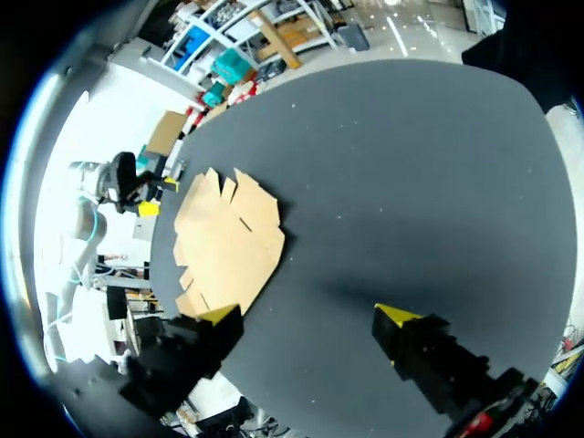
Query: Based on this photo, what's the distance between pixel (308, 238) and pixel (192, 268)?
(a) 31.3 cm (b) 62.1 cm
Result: a
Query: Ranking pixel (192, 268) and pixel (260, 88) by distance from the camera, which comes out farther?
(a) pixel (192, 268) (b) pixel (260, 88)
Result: b
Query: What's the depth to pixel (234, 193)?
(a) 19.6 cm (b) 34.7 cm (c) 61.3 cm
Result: b
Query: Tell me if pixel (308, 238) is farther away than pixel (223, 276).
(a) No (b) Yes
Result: a
